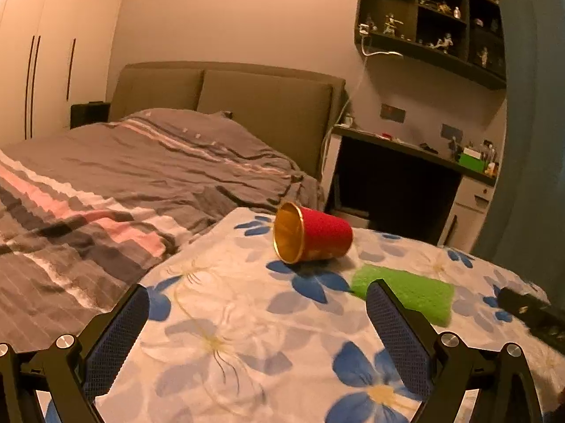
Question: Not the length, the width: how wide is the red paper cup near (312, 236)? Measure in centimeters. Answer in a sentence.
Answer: The real width of the red paper cup near (312, 236) is roughly 6.4 centimeters.

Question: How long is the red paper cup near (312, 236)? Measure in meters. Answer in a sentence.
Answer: The overall length of the red paper cup near (312, 236) works out to 0.101 meters.

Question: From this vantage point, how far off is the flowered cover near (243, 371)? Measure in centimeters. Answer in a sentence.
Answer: From the lens, the flowered cover near (243, 371) is about 17.0 centimeters away.

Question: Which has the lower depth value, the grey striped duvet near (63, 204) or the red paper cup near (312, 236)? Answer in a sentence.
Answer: Looking at the grey striped duvet near (63, 204) and the red paper cup near (312, 236), what sits nearer the lens is the red paper cup.

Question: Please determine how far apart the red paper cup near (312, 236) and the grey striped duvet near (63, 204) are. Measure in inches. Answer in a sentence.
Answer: The grey striped duvet near (63, 204) lies at a distance from the red paper cup near (312, 236) of about 26.0 inches.

